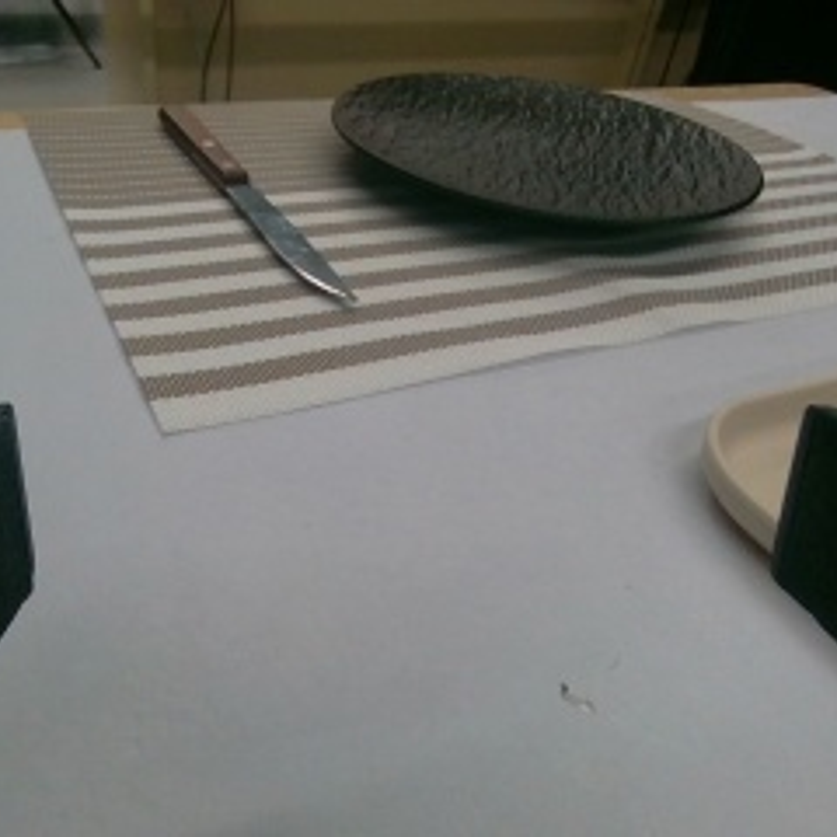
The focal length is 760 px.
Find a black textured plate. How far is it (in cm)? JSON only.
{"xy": [538, 148], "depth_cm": 40.0}
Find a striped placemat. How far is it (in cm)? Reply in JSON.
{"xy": [486, 287], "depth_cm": 28.9}
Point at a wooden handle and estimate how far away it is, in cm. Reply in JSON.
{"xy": [190, 130], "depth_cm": 37.0}
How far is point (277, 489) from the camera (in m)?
0.19
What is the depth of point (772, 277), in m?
0.32
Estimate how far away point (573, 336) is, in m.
0.27
